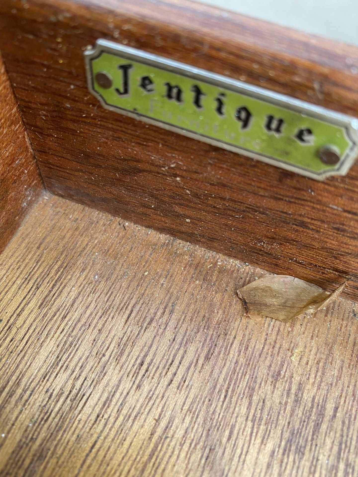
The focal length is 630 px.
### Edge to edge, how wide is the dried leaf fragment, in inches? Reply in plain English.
It's about 0.3 inches across.

